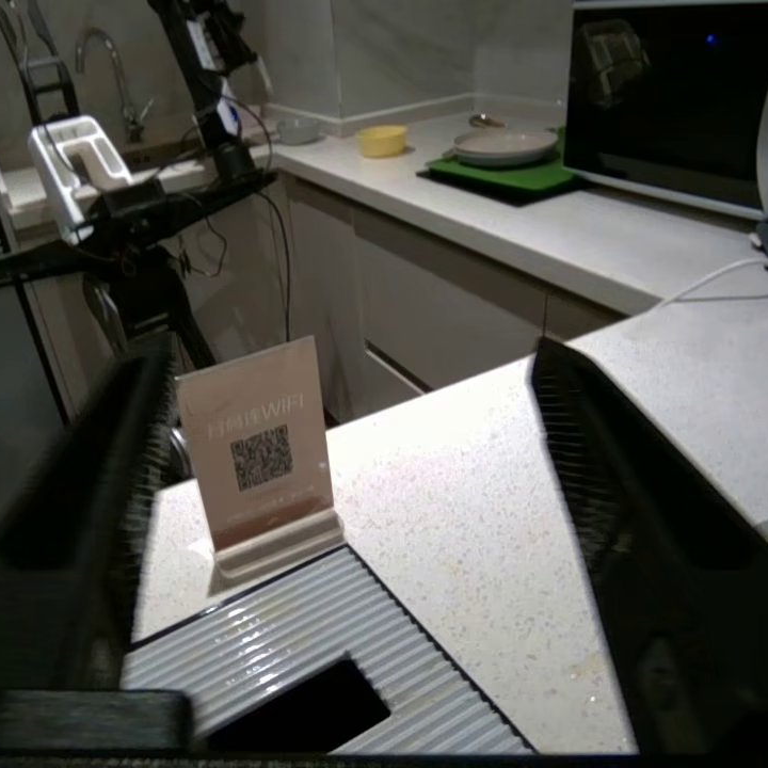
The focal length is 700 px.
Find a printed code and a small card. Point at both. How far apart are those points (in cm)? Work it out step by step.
Printed code: pixel (259, 451), depth ≈ 49.0 cm
Small card: pixel (250, 401), depth ≈ 46.8 cm
Offset across the image ≈ 3.6 cm
Depth offset = 49.0 - 46.8 = 2.2 cm
Straight-line distance = sqrt(offset across the image^2 + depth offset^2) = sqrt(3.6^2 + 2.2^2) = 4.2 cm
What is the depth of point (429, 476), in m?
0.578
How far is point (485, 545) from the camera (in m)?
0.504
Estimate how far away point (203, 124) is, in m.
1.489
